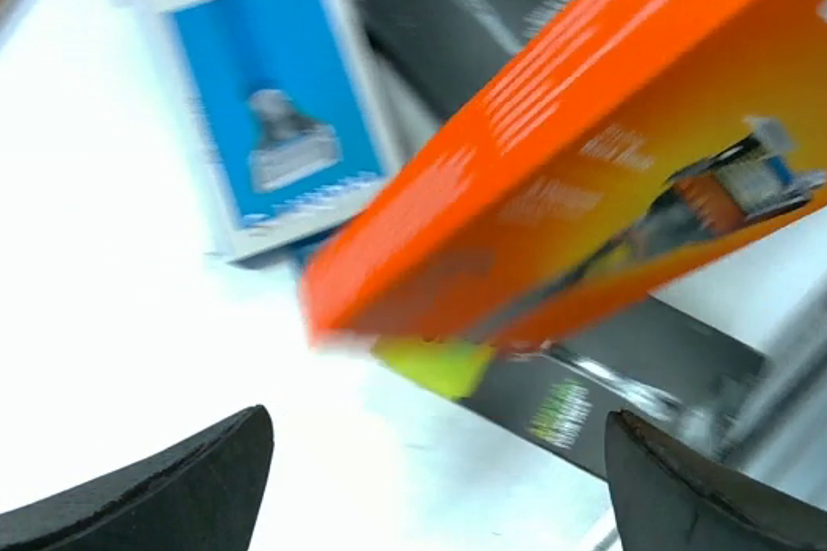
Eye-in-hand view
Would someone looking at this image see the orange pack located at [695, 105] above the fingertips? Yes.
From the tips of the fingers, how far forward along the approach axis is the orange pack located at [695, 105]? The orange pack located at [695, 105]: 3 cm.
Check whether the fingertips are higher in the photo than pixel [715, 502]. Yes.
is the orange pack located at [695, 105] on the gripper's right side yes
